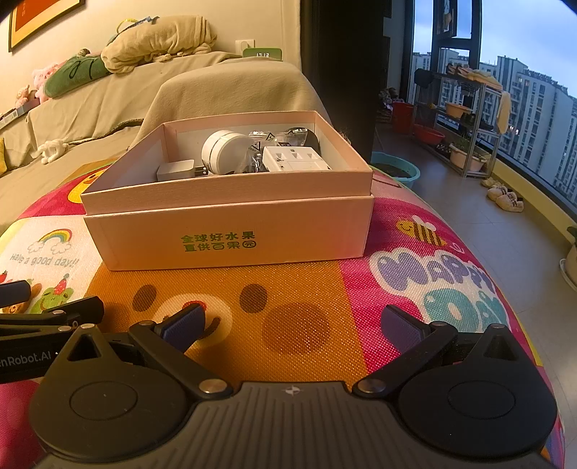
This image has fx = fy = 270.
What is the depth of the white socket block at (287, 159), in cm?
23.9
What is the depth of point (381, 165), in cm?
145.9
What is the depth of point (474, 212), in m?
1.33
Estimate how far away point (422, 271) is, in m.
0.18
